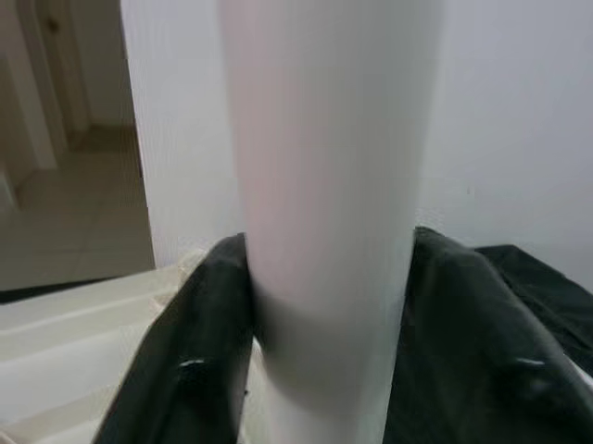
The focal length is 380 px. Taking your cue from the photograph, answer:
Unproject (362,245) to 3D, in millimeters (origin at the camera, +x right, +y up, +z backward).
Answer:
(11, -4, -65)

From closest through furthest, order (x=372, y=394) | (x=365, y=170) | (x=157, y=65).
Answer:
(x=365, y=170), (x=372, y=394), (x=157, y=65)

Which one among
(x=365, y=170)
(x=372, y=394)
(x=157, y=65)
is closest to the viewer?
(x=365, y=170)

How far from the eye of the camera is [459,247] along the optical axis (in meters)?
0.076

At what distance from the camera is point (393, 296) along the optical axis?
0.242ft

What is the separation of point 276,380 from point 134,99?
42.2 cm

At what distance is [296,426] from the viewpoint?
8.7cm

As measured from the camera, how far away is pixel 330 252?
0.065 meters

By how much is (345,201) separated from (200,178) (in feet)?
1.465

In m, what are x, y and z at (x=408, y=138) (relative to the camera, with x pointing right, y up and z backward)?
(0.017, 0.013, -0.060)

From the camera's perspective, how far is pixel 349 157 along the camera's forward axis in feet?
0.194

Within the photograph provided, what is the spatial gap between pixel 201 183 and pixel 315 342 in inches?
17.32

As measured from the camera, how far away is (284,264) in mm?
69

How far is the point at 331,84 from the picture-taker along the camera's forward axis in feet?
0.184

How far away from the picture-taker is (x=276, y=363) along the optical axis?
0.080 metres

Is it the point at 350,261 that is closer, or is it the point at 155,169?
the point at 350,261

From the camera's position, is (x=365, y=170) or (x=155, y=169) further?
(x=155, y=169)

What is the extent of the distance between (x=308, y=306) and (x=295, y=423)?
0.117 ft

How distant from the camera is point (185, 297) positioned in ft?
0.217

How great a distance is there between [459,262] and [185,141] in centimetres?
43.6

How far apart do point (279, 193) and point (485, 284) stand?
0.040 m

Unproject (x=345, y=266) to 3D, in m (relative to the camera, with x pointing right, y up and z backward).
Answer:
(0.008, -0.008, -0.066)

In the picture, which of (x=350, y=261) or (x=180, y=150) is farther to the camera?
(x=180, y=150)
